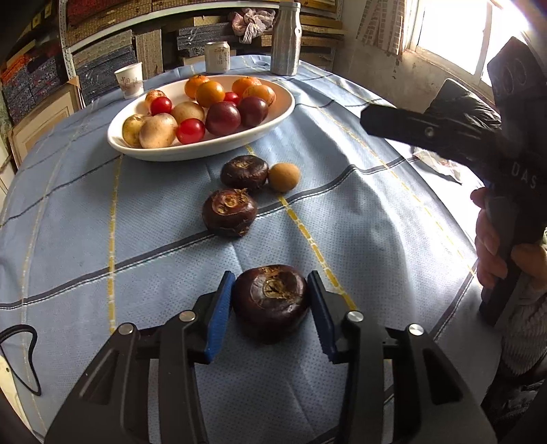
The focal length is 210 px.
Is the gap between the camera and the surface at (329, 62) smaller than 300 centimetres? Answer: yes
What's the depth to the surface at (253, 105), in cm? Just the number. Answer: 21.2
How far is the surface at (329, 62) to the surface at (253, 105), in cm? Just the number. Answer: 168.6
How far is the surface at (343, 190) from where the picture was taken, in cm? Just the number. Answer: 18.7
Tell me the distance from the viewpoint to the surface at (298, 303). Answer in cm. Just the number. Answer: 10.3
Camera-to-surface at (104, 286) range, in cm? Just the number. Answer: 12.2
